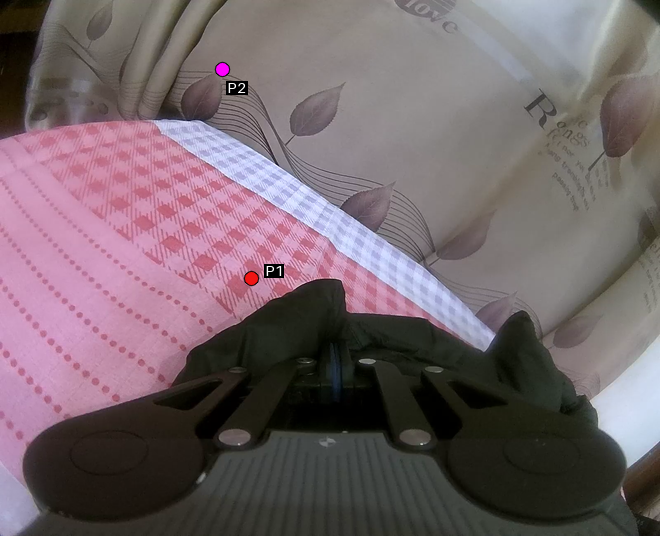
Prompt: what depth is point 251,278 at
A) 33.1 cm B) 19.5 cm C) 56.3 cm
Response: B

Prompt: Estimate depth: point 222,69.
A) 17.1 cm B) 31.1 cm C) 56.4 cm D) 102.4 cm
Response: B

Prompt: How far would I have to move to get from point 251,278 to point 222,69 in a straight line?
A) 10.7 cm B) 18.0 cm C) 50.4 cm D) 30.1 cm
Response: D

